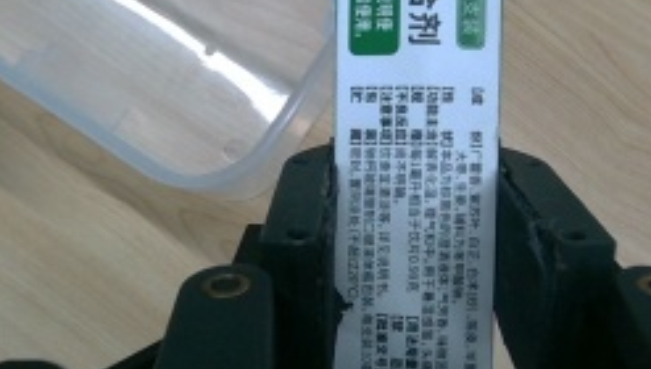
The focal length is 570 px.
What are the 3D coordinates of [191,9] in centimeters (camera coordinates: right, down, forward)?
(-7.8, -10.3, 33.6)

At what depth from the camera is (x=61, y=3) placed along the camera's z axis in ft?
1.108

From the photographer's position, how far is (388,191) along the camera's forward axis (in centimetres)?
9.7

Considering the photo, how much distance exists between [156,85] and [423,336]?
27.1cm

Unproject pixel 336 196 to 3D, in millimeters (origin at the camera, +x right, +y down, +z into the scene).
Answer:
(2, 2, 96)

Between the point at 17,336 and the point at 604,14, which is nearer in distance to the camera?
the point at 17,336

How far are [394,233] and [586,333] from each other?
0.111 feet

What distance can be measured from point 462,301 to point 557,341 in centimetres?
2.2

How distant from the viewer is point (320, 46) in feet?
1.091

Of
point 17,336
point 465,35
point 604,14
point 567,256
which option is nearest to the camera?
point 567,256

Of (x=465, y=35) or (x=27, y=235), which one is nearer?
(x=465, y=35)

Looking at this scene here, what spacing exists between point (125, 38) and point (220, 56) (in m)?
0.056

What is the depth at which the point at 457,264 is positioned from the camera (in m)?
0.096

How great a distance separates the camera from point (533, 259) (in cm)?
7.9

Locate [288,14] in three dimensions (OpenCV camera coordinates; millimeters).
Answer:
(-21, -101, 335)

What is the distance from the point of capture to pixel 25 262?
0.316 m

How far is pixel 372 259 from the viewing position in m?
0.098

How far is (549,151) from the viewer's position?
0.322 metres

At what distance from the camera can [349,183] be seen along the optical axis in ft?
0.319

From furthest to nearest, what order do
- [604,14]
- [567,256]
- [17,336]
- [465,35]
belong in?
[604,14], [17,336], [465,35], [567,256]

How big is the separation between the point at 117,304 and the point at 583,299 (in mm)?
283

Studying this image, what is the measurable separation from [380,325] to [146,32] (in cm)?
28.5

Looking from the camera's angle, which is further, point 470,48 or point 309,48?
point 309,48
